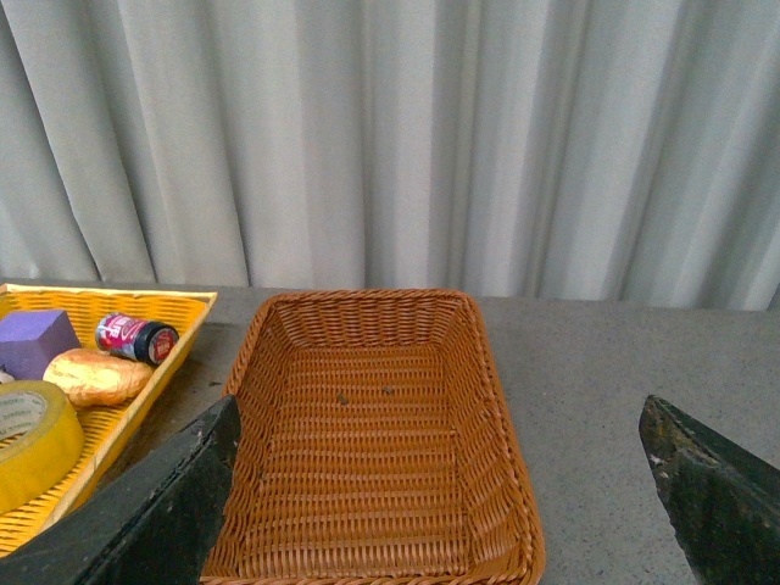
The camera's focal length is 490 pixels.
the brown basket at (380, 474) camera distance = 40 cm
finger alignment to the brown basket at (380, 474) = left 2 cm, down 26 cm
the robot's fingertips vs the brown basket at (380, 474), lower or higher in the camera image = higher
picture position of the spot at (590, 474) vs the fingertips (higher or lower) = lower
